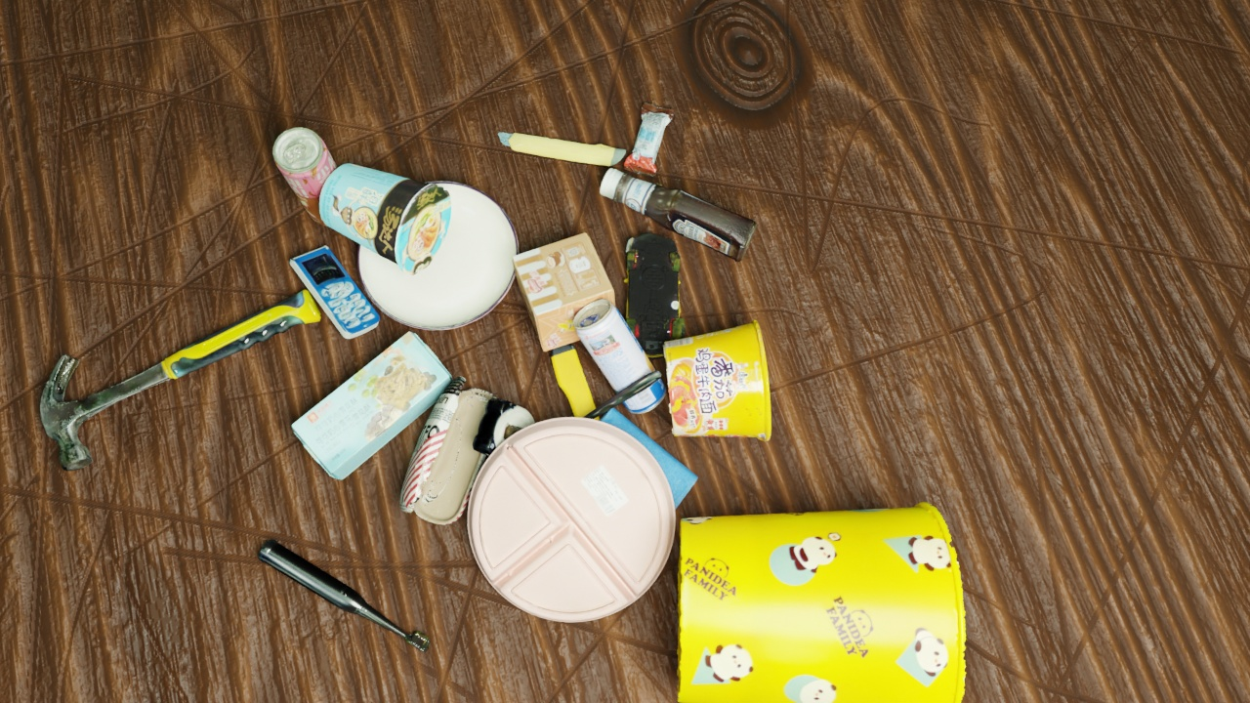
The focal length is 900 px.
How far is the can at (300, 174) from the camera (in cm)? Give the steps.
Edges: (272, 147), (322, 221)
Physical size ≈ 10.5 cm
Size in pixels = √((322 − 272)² + (221 − 147)²) = 89 px
Depth = focal length × physical size ÷ size in pixels = 900 × 10.5 ÷ 89 = 106.2 cm
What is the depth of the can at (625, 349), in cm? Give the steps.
Edges: (587, 304), (653, 410)
Physical size ≈ 14.1 cm
Size in pixels = √((653 − 587)² + (410 − 304)²) = 125 px
Depth = focal length × physical size ÷ size in pixels = 900 × 14.1 ÷ 125 = 101.5 cm
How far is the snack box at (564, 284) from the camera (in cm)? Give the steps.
Edges: (539, 247), (574, 343)
Physical size ≈ 12.0 cm
Size in pixels = √((574 − 539)² + (343 − 247)²) = 102 px
Depth = focal length × physical size ÷ size in pixels = 900 × 12.0 ÷ 102 = 105.9 cm
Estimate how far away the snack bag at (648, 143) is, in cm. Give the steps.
Edges: (658, 106), (638, 173)
Physical size ≈ 9.0 cm
Size in pixels = √((658 − 638)² + (173 − 106)²) = 70 px
Depth = focal length × physical size ÷ size in pixels = 900 × 9.0 ÷ 70 = 115.7 cm
